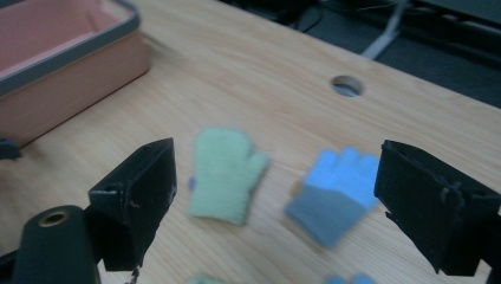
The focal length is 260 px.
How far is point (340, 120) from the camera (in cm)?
34.8
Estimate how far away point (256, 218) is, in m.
0.266
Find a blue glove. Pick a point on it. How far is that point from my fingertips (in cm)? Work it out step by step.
Where the fingertips would meet: pixel (270, 156), depth ≈ 11.2 cm
Blue glove: pixel (336, 193), depth ≈ 26.8 cm
Ahead = object depth − fingertip depth = 26.8 − 11.2 = 15.6 cm
Right of the fingertips ≈ 8.1 cm
Down from the fingertips ≈ 4.7 cm
Straight-line distance = √(ahead² + right² + down²) = √(15.6² + 8.1² + 4.7²) = 18.2 cm
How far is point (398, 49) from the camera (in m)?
1.413
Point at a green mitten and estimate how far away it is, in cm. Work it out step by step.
Location: (226, 172)
Edges: (194, 168), (258, 182)
Span in the image = √((258 − 194)² + (182 − 168)²) = 66 px
Actual span ≈ 7.3 cm
Distance = focal length × actual span ÷ span in the image = 260 × 7.3 ÷ 66 = 28.8 cm
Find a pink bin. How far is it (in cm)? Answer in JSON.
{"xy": [64, 60], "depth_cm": 29.4}
